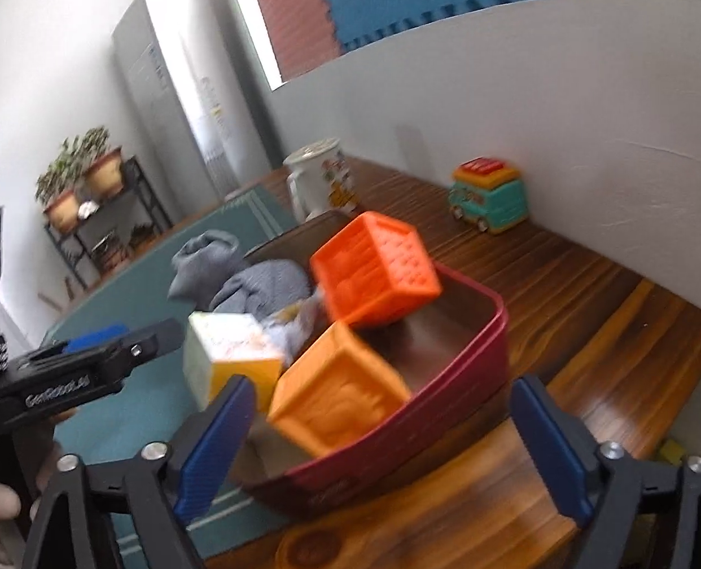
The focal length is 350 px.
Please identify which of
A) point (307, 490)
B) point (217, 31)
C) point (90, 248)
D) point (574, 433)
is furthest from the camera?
point (90, 248)

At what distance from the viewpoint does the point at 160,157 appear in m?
1.502

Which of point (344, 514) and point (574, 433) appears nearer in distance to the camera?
point (574, 433)

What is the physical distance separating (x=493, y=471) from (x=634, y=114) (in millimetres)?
252

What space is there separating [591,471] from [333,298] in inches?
6.84

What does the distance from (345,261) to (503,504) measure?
0.549 feet

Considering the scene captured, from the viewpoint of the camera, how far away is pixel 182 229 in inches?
31.35

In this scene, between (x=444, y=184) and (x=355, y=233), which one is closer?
(x=355, y=233)

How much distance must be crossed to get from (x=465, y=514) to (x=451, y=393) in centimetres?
7.0

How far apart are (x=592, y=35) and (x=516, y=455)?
0.284 m

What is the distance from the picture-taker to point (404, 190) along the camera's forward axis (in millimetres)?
498

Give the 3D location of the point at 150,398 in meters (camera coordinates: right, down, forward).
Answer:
(-0.217, 0.122, 0.315)

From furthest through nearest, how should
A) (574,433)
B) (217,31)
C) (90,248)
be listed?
(90,248) → (217,31) → (574,433)

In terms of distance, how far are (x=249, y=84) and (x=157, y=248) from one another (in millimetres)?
1071

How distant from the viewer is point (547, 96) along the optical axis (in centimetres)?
22.5

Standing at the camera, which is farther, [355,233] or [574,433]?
[355,233]

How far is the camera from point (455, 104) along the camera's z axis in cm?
34.5

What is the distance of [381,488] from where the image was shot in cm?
17.8

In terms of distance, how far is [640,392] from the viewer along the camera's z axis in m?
0.150

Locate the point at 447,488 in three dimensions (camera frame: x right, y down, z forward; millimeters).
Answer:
(51, 114, 163)

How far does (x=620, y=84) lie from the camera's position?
155mm

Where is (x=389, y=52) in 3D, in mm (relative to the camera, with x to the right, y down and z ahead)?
(47, -322, 401)

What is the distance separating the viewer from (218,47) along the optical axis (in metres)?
1.221
